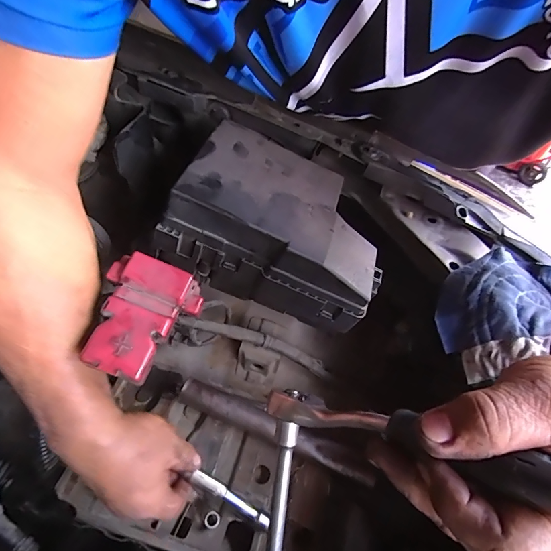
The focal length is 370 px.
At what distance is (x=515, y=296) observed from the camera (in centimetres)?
35.1

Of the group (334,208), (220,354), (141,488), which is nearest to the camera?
(141,488)

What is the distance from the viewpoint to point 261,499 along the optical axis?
0.415 meters

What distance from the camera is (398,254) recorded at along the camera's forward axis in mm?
496

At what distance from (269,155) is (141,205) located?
17.0 cm

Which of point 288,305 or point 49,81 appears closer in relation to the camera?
point 49,81

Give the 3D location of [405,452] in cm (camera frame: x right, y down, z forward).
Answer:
(6.6, 9.0, 19.0)

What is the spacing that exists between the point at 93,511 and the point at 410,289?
43.8cm

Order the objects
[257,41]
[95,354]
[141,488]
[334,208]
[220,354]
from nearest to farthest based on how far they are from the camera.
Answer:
[257,41] < [95,354] < [141,488] < [334,208] < [220,354]

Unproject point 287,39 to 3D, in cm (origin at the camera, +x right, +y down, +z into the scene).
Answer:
(0.8, -14.4, 22.8)

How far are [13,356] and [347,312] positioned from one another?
0.924 feet

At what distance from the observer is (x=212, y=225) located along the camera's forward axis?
346mm

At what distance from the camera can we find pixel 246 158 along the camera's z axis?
38.6 cm

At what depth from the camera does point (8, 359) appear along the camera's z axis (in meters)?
0.274

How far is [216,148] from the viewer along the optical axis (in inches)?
14.87

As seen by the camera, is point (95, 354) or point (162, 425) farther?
point (162, 425)

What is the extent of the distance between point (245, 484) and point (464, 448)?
332 millimetres

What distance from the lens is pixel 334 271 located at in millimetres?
347

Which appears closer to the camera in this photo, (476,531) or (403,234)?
(476,531)

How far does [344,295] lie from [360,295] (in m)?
0.015

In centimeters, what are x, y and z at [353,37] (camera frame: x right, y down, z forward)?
(4.7, -14.2, 22.3)

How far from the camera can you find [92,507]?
39.0 centimetres

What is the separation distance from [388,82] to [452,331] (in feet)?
0.769
